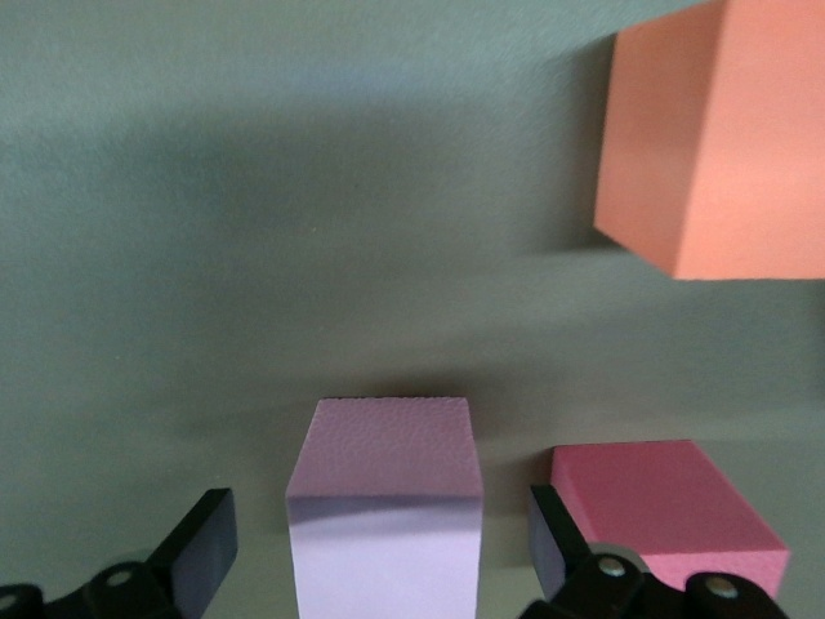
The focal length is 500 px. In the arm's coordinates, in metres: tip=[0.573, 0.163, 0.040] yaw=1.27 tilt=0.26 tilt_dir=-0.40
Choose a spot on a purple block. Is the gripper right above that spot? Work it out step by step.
Purple block: pixel (383, 504)
Going straight down, the gripper lands at: (382, 493)
Offset right in the image: about 0.002 m
Offset up in the image: about 0.012 m, ignoring height (the point only appears below the landing spot because of the viewpoint)
Image right, in the arm's axes = (cos(yaw), sin(yaw)) = (cos(1.27), sin(1.27)) = (0.296, 0.955)
Image up, in the arm's axes = (-sin(yaw), cos(yaw)) = (-0.955, 0.296)
Move = offset right * image right + offset up * image up = 0.002 * (0.296, 0.955) + 0.012 * (-0.955, 0.296) = (-0.011, 0.005) m
Goal = tip + move = (0.573, 0.163) + (-0.011, 0.005) = (0.562, 0.168) m
Length of the move = sqrt((-0.011)^2 + 0.005^2) = 0.012 m
Lined up (within 0.02 m)? 0.012 < 0.02, so yes
